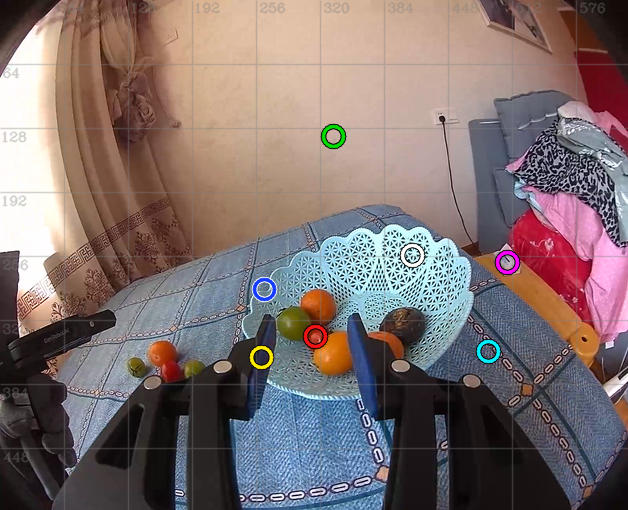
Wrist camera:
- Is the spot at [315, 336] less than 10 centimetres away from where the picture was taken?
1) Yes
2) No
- 2
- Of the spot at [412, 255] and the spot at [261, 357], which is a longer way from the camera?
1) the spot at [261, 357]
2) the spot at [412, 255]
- 2
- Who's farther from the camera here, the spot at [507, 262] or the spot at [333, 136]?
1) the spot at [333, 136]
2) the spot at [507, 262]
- 1
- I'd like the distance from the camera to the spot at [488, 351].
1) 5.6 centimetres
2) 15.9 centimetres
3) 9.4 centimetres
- 2
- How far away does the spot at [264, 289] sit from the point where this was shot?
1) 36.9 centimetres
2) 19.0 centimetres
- 1
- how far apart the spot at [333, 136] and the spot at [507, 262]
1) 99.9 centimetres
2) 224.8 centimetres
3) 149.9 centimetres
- 1
